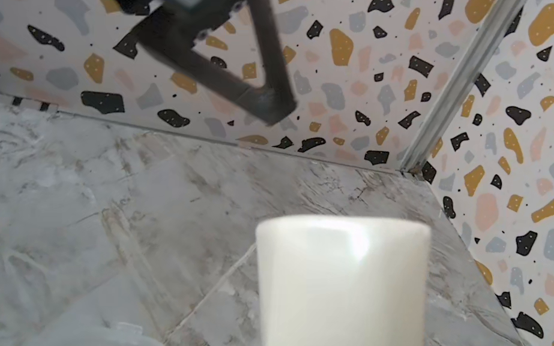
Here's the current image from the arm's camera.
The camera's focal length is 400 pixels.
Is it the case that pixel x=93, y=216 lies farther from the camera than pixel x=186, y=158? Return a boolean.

false

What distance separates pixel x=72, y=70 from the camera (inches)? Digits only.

25.1

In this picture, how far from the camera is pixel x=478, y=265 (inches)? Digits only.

25.6

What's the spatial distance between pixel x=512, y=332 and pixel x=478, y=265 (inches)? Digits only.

5.5

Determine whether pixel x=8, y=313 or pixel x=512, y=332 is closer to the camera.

pixel x=8, y=313

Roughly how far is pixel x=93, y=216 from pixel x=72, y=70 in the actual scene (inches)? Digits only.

10.4

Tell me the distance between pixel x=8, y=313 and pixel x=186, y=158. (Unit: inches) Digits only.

10.9

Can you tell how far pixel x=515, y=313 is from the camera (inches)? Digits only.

22.5

